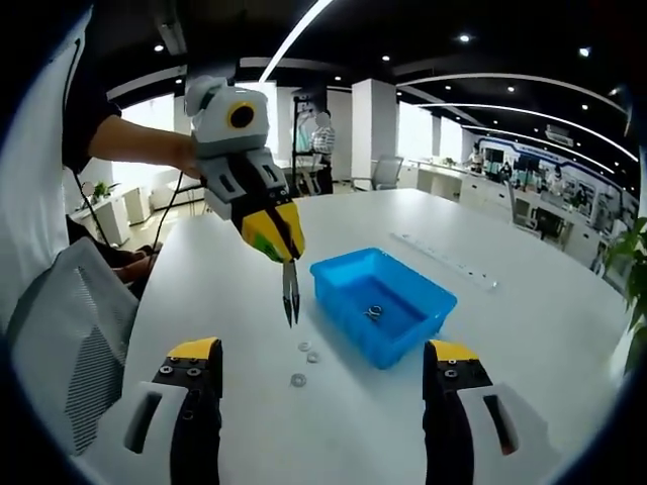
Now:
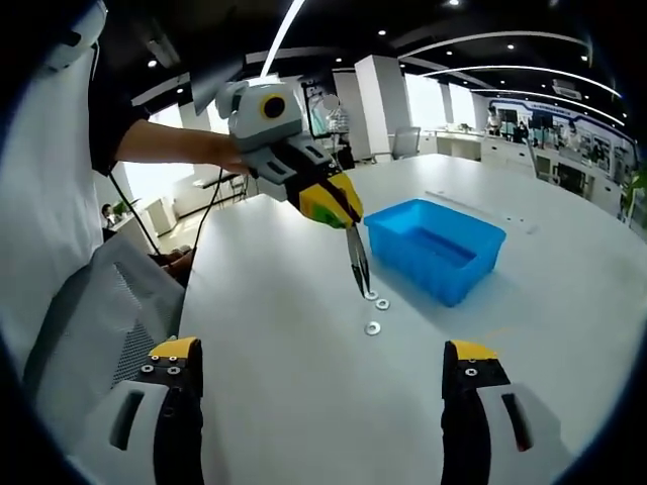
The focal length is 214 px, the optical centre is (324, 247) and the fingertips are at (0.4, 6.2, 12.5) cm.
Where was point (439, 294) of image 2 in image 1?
[372, 355]
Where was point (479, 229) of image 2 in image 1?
[430, 293]
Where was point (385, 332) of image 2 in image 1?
[310, 387]
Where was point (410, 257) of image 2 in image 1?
[348, 313]
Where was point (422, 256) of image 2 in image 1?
[358, 316]
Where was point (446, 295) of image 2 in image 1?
[379, 357]
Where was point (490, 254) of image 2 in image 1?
[435, 321]
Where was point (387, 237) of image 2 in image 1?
[329, 290]
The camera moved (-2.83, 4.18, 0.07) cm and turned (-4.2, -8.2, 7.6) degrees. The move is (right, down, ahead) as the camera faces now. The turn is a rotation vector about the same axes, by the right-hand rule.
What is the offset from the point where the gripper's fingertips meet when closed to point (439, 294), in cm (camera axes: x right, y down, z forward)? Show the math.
Same point in image 1: (372, 355)
Lens distortion: too large to triangulate
Estimated depth: about 20.2 cm
Right of the camera: about 12.3 cm
Down from the camera: about 5.1 cm
From the fingertips = (right, down, depth) - fingertips = (12.3, 5.1, 20.2) - (0.4, 6.2, 12.5) = (11.9, -1.1, 7.7) cm
If I closed now, would that point be between the fingertips? no
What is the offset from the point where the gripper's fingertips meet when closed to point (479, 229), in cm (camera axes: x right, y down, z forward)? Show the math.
Same point in image 1: (430, 293)
Lens distortion: too large to triangulate
Estimated depth: about 23.2 cm
Right of the camera: about 20.8 cm
Down from the camera: about -2.3 cm
From the fingertips = (right, down, depth) - fingertips = (20.8, -2.3, 23.2) - (0.4, 6.2, 12.5) = (20.4, -8.5, 10.7) cm
If I closed now, would that point be between the fingertips? no
